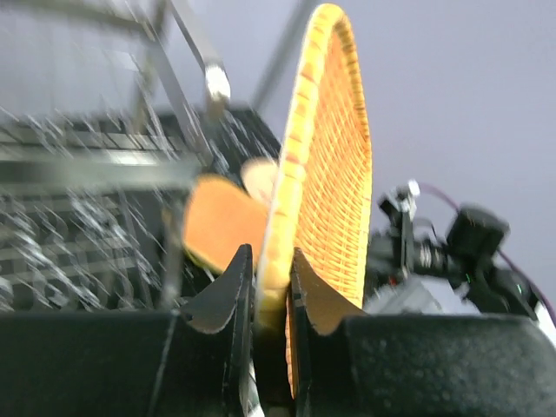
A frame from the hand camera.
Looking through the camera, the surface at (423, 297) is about 89.0 cm away.
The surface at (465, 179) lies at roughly 76.7 cm from the camera.
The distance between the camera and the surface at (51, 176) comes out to 22.5 cm.
